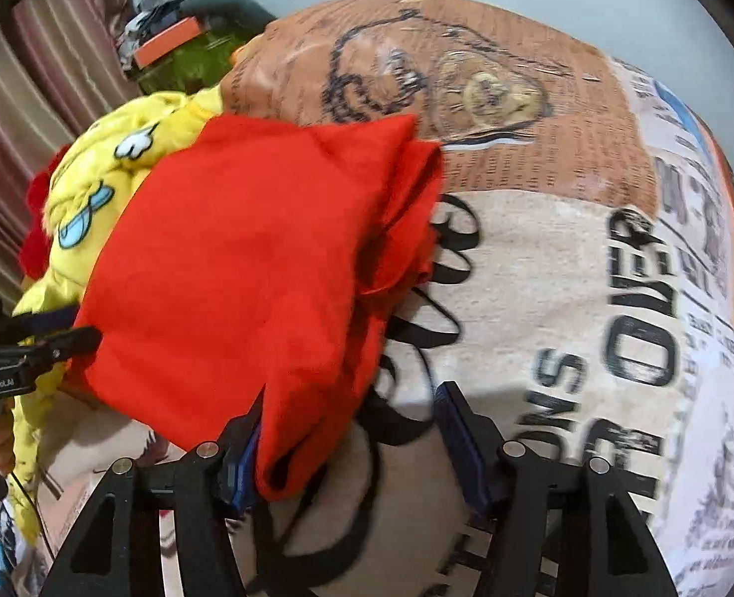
> distance camera the surface at column 568, row 526
Use cm. Digits only.
5.1
> Estimate the distance from the camera to the surface at column 346, row 394. Use cm. Digits only.
10.2
> So how far is the surface at column 346, row 394 from the surface at column 151, row 277? Use cm. Digits only.
12.5
> What's the camera depth reading for the surface at column 480, row 128? Use cm. Digits only.
15.1
> how far between the surface at column 559, row 162 and the surface at column 551, row 138
Use cm. Digits only.
2.0
